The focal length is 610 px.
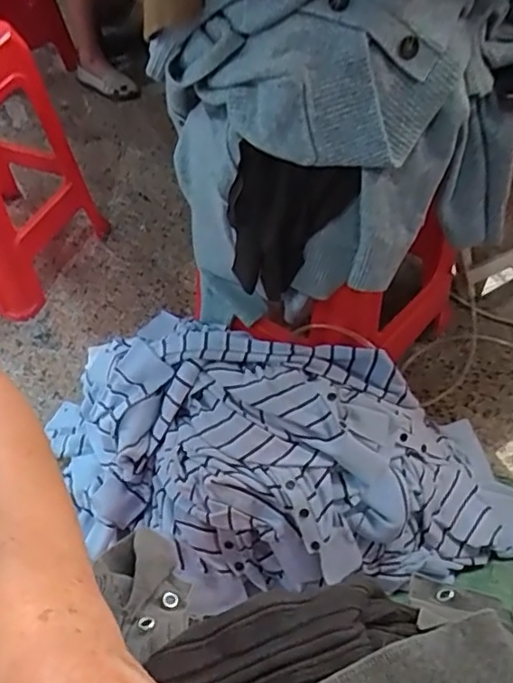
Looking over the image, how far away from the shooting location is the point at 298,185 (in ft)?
2.65

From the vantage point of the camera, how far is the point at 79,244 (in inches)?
57.38

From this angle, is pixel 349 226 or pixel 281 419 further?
pixel 281 419

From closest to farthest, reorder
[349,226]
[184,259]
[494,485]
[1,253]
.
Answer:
[349,226]
[494,485]
[1,253]
[184,259]

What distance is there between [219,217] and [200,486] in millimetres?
396

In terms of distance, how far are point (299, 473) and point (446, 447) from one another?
0.30 meters

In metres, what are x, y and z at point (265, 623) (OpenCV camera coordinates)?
(0.004, 0.120, 0.246)

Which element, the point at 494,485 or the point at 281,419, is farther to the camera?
the point at 494,485

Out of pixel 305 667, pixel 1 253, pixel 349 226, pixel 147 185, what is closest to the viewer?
pixel 305 667

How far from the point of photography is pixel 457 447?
1.06m

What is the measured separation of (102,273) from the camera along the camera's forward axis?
1.41m

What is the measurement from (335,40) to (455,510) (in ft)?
2.21

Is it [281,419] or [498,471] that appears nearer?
[281,419]

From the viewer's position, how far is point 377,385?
979 mm

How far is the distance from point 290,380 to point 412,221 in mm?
282

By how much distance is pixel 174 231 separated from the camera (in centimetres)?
148.9

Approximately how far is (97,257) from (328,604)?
4.217 ft

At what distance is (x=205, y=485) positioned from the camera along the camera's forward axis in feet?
2.91

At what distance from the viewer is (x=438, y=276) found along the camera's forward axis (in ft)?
3.67

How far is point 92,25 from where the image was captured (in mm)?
1704

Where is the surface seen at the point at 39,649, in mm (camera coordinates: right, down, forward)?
(-67, 95, 175)

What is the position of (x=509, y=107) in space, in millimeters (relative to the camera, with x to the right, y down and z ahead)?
(310, -280, 831)

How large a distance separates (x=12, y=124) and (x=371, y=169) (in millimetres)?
1293
